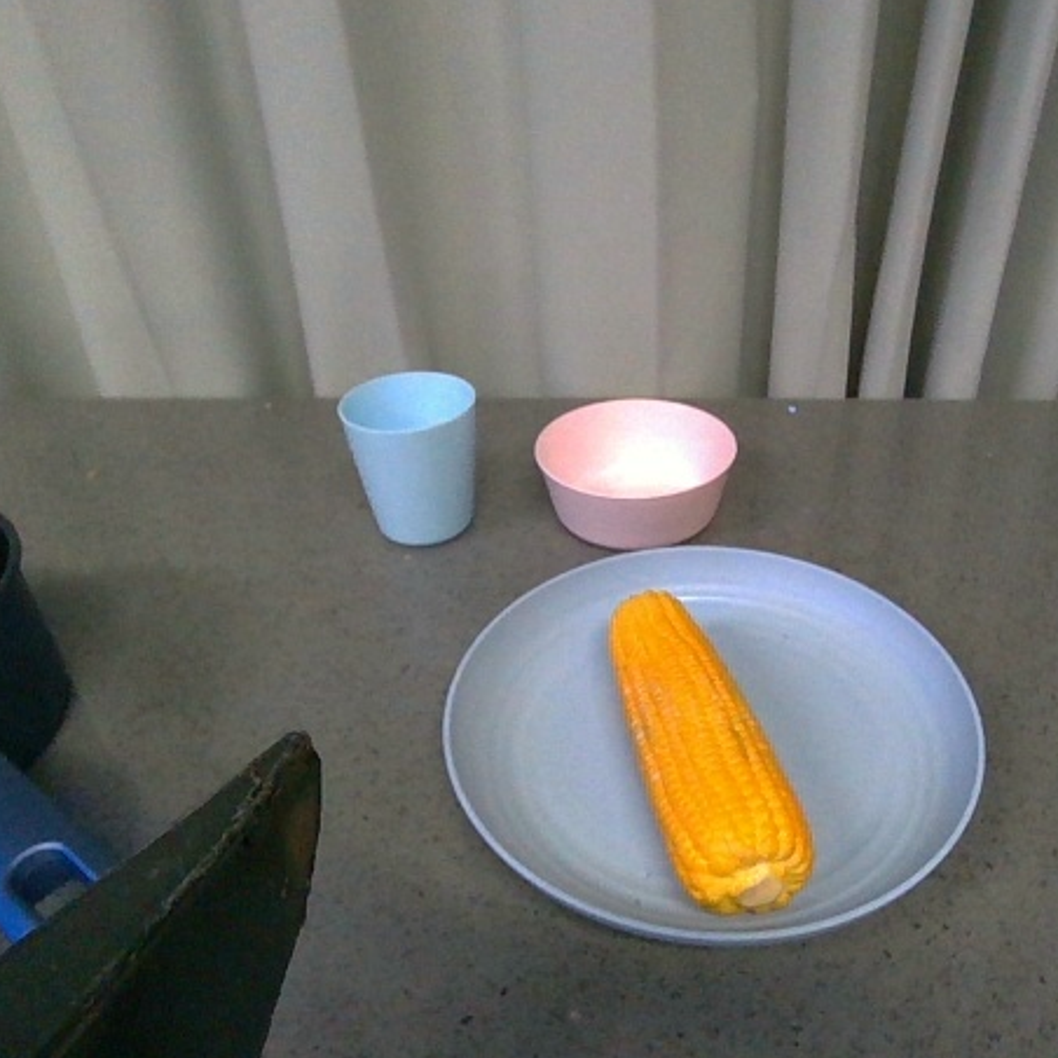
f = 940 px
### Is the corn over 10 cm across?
No

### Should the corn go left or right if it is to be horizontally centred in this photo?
Left

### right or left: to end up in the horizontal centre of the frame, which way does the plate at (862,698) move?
Left

